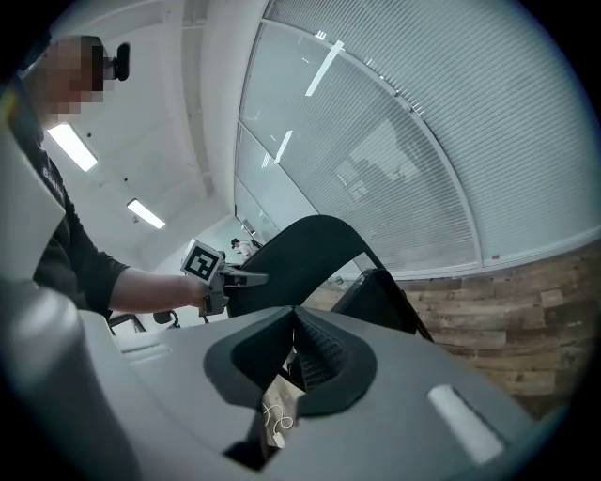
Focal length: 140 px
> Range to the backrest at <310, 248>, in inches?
approx. 16.3 inches
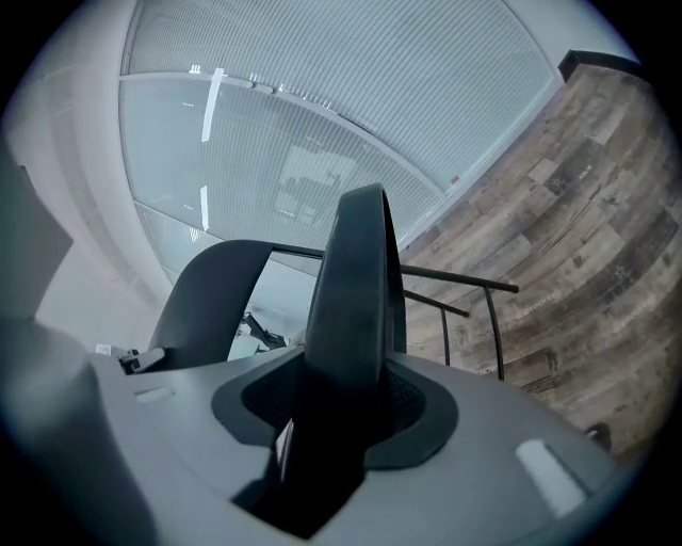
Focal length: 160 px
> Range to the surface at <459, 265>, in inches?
approx. 27.5 inches
